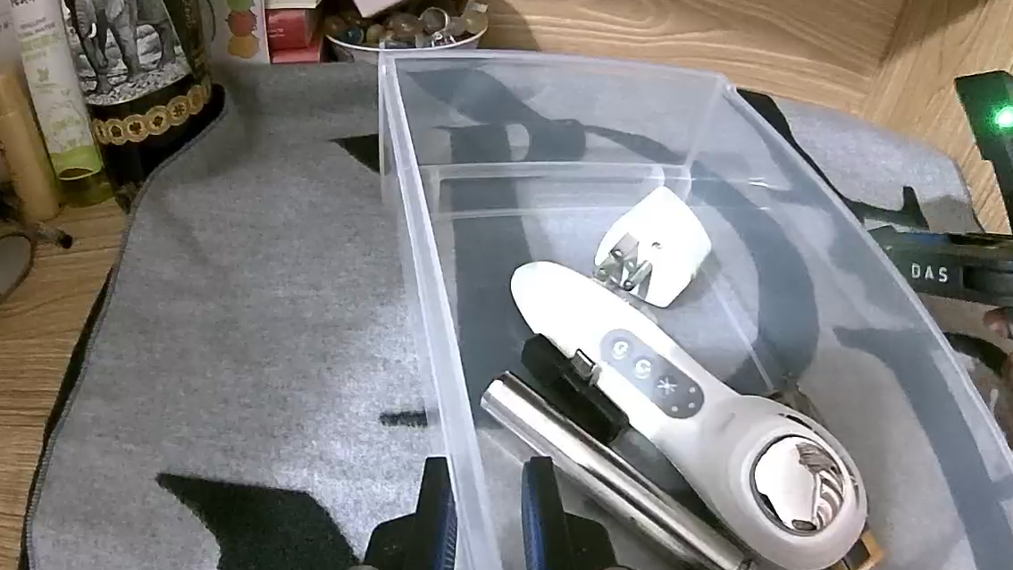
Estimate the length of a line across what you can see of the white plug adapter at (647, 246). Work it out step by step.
Real span: about 3.8 cm
Opposite edges: (618, 219), (689, 284)
Apparent span = sqrt((689 - 618)^2 + (284 - 219)^2) = 96 px
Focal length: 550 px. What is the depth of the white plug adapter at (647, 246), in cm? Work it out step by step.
Depth = focal length * real span / apparent span = 550 * 3.8 / 96 = 21.8 cm
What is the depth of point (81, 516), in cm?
13.9
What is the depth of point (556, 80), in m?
0.214
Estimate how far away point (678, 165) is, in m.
0.262
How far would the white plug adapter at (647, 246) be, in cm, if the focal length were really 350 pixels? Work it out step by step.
Depth = focal length * real span / apparent span = 350 * 3.8 / 96 = 13.9 cm
